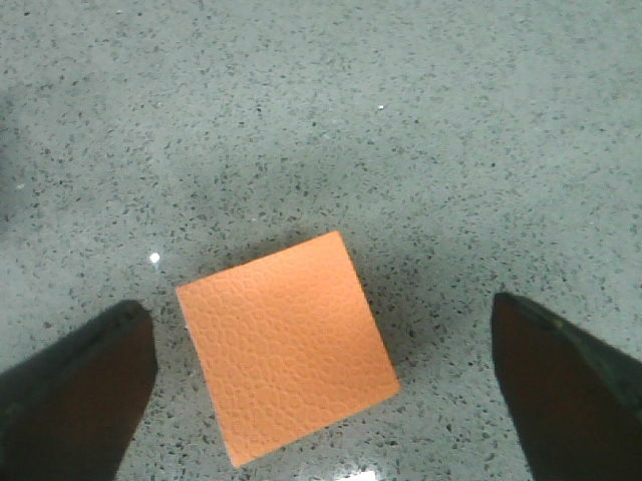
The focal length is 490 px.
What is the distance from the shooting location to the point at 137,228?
0.230m

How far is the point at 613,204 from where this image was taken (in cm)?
25.9

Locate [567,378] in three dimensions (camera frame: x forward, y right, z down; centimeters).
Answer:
(7.8, 3.8, 2.5)

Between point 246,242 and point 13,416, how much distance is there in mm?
173

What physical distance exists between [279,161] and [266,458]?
13.5cm

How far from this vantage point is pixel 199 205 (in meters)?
0.236

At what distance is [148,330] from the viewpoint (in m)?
0.095

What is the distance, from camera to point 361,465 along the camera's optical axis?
21.1 cm

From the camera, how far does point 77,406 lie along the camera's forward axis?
7.4cm

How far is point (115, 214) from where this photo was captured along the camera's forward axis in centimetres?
23.1

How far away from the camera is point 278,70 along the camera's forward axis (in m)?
0.262

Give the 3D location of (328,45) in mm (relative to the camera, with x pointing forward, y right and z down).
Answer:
(270, 4, -94)

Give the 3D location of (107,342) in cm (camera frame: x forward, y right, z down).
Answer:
(8.2, -3.5, 2.0)

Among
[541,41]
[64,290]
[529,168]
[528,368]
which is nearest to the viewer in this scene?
[528,368]

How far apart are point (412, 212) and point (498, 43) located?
0.116 m

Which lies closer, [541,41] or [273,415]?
[273,415]

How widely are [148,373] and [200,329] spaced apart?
0.217 feet

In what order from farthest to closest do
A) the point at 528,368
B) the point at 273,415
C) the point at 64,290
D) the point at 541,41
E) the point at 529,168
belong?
the point at 541,41, the point at 529,168, the point at 64,290, the point at 273,415, the point at 528,368

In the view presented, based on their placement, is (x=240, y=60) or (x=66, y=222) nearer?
(x=66, y=222)

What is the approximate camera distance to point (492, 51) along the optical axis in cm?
27.9

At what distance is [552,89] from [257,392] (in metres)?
0.229

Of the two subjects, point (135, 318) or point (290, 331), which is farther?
point (290, 331)

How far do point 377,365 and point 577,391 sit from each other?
0.094 metres
